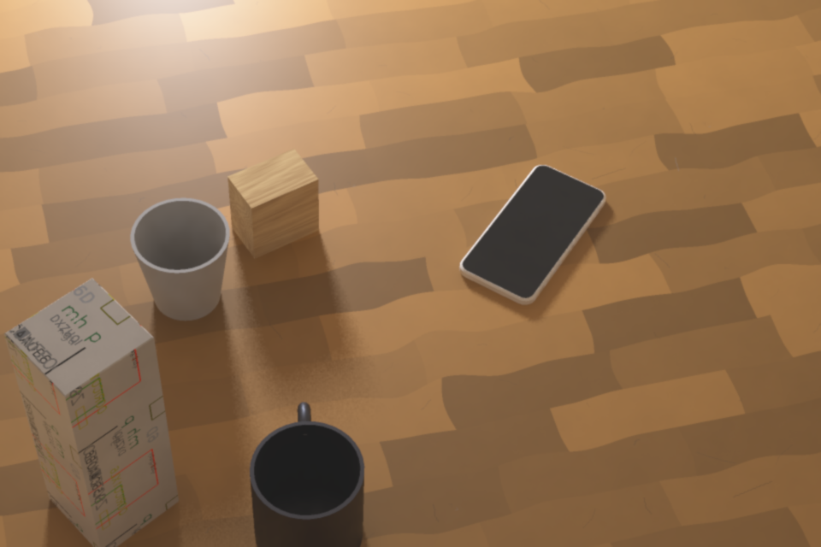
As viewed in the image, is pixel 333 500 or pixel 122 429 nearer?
pixel 122 429

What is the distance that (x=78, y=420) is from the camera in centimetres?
103.2

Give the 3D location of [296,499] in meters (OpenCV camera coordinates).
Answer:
(-0.087, 0.173, 1.200)

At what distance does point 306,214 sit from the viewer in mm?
1351

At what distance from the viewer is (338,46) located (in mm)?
1525

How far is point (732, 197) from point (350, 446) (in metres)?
0.48

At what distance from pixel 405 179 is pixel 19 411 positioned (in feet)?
1.32

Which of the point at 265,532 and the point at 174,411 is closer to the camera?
the point at 265,532

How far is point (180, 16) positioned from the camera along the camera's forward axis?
1544mm

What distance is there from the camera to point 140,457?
1.12m

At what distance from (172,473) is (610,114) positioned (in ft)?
1.85

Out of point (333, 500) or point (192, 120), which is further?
point (192, 120)

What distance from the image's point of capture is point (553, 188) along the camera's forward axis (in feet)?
4.61

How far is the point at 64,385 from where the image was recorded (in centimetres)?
101.0

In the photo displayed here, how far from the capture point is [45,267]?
1.34m

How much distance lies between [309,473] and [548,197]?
36.1 centimetres

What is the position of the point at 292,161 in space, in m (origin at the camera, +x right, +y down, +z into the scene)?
(-0.100, -0.096, 1.338)
